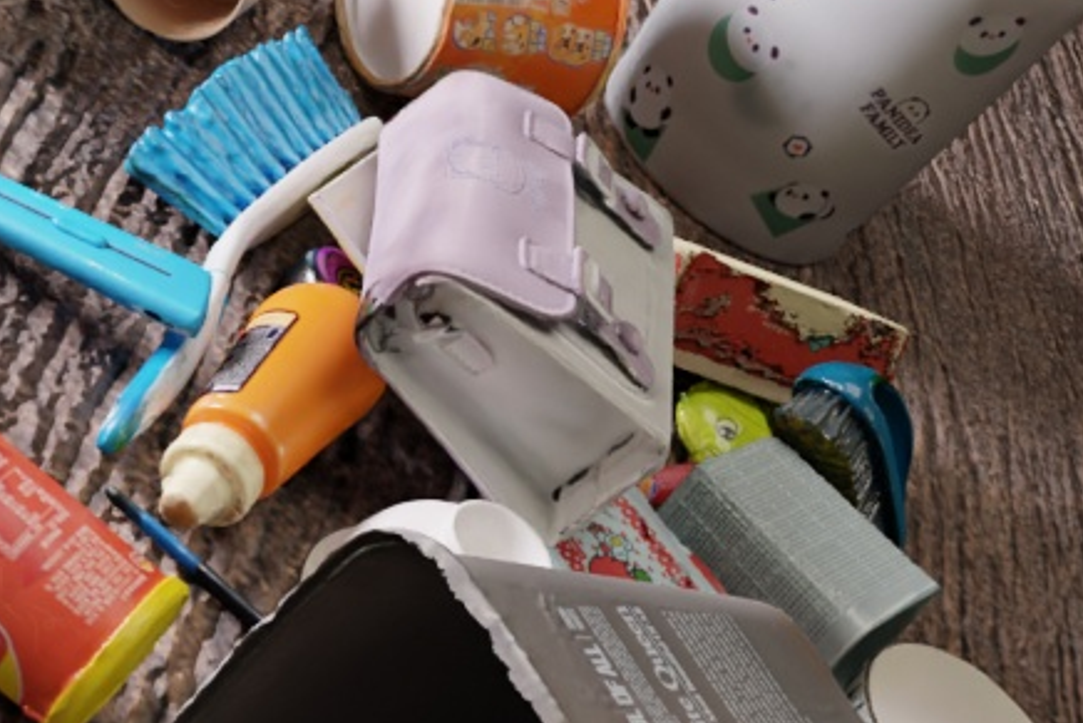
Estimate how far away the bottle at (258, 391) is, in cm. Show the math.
Edge pixels: (160, 489), (358, 319)
Physical span ~ 11.0 cm
Span in pixels = sqrt((358 - 160)**2 + (489 - 319)**2) = 261 px
Focal length ~ 2280 px
Depth = focal length * physical span / span in pixels = 2280 * 11.0 / 261 = 96.1 cm
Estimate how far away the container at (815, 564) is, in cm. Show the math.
Edge pixels: (698, 464), (894, 642)
Physical span ~ 12.4 cm
Span in pixels = sqrt((894 - 698)**2 + (642 - 464)**2) = 265 px
Depth = focal length * physical span / span in pixels = 2280 * 12.4 / 265 = 106.7 cm
